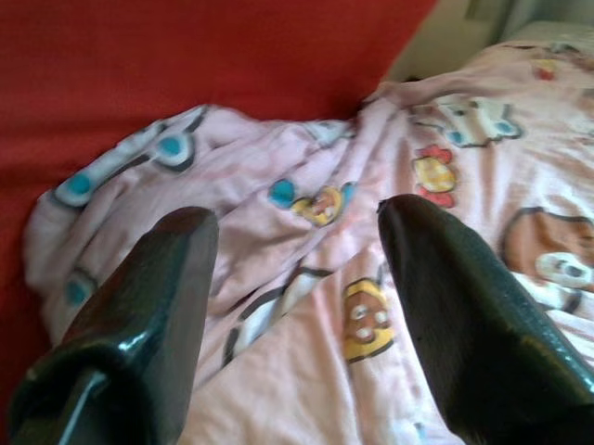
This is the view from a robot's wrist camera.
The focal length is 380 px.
sensor-to-spot at pixel <475, 267> distance (cm) = 6.3
the spot at pixel <385, 82> depth (from camera) (cm) = 80.8
depth at the spot at pixel <380, 97> (cm) = 76.5
distance to the spot at pixel <520, 115> minus distance to the spot at pixel <136, 76> (cm) = 33.4
d(the spot at pixel <380, 97>, the spot at pixel <520, 115>) (cm) = 27.0
measured depth of the spot at pixel <194, 137> (cm) = 44.7
